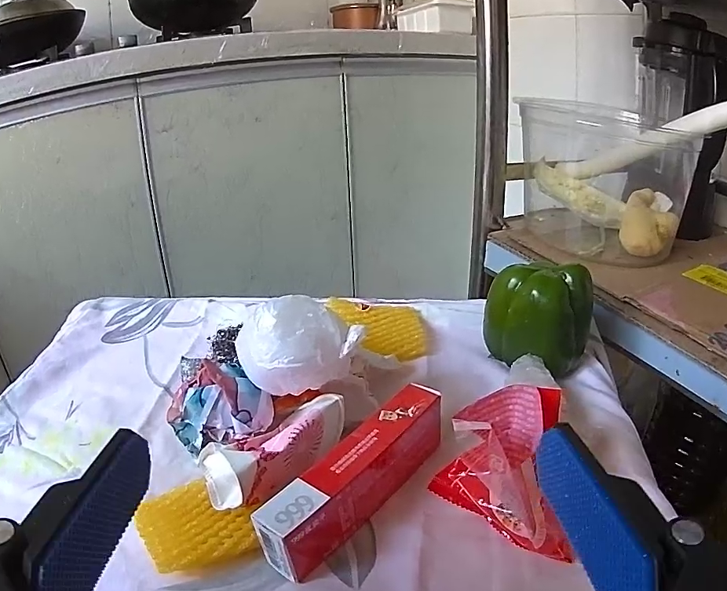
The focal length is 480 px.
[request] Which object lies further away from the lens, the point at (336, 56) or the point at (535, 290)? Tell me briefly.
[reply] The point at (336, 56), by depth.
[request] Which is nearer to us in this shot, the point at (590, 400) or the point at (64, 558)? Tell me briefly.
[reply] The point at (64, 558).
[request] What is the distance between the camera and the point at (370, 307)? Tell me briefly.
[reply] That's 42.3 cm.
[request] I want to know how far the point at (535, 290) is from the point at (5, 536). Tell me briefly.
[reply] I get 33.9 cm.
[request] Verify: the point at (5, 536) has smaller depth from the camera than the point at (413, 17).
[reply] yes
